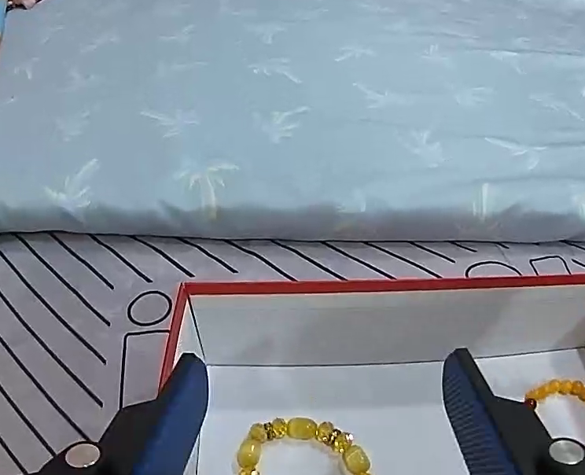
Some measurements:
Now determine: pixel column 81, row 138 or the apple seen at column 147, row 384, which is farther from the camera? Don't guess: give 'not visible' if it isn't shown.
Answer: not visible
Point to the folded light-blue quilt. Don't guess: give 'not visible' if it isn't shown.
Answer: column 385, row 98
Would you say pixel column 423, row 71 lies more than 20 centimetres from where the camera is?
Answer: yes
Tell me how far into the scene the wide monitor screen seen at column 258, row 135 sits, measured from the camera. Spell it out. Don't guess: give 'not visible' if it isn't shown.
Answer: not visible
